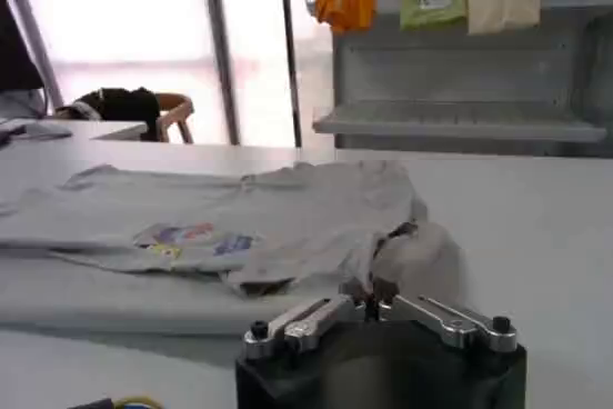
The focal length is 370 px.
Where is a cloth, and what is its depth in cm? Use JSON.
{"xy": [514, 19], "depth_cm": 101.3}
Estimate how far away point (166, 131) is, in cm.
155.6
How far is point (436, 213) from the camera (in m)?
0.45
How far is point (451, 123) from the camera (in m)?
1.18
